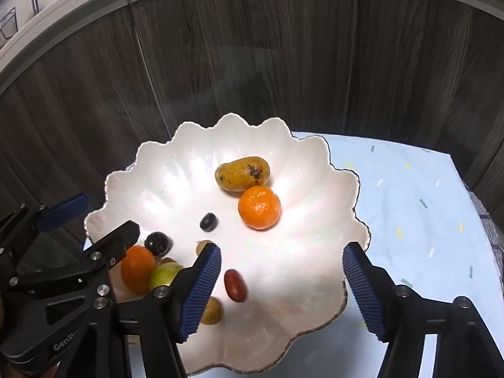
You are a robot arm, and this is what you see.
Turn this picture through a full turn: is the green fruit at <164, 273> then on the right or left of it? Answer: left
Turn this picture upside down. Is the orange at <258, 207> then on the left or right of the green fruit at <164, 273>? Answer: left
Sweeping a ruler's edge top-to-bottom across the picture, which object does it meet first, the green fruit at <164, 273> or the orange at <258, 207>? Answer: the orange
